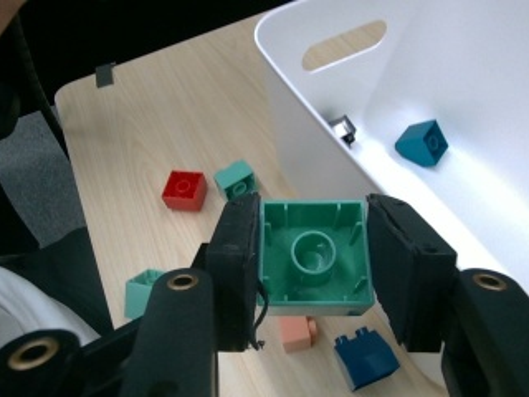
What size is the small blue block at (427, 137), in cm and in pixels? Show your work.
True size ≈ 3.8 cm
Opposite edges: (411, 159), (437, 124)
Size in pixels = √((437 - 411)² + (159 - 124)²) = 44 px
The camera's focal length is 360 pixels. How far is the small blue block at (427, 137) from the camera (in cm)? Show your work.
Distance = focal length · true size / size in pixels = 360 · 3.8 / 44 = 31.1 cm
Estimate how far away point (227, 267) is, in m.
0.07
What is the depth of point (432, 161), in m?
0.33
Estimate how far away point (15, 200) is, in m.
1.15
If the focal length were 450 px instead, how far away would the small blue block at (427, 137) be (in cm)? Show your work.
Distance = focal length · true size / size in pixels = 450 · 3.8 / 44 = 38.9 cm
